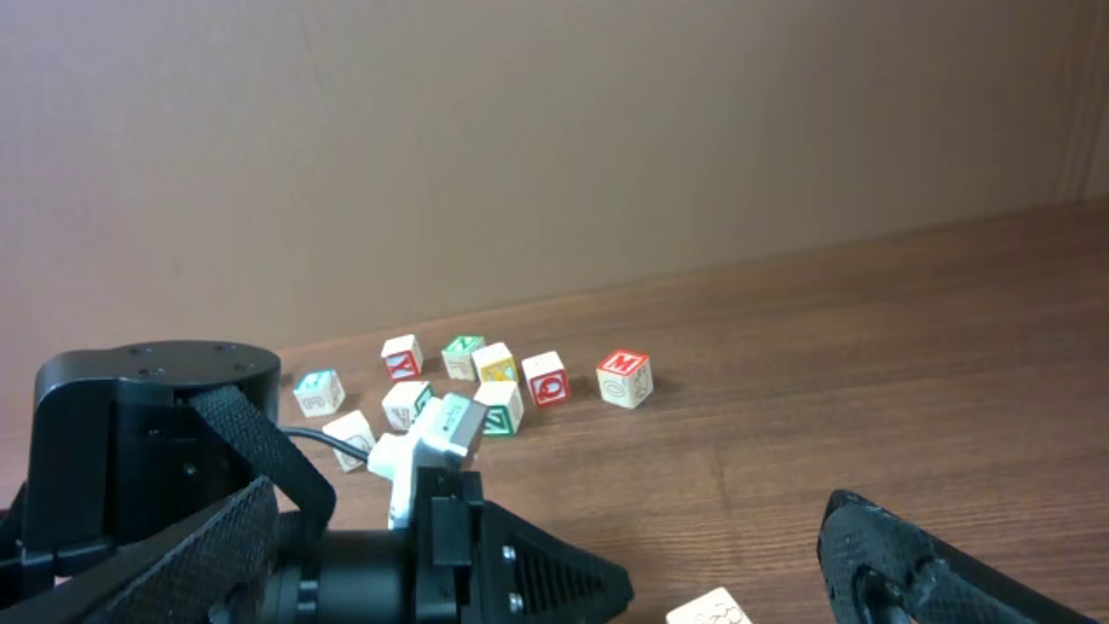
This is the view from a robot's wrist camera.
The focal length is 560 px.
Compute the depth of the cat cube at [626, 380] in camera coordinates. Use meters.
Roughly 0.419 m
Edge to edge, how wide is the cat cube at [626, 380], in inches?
Roughly 1.6 in
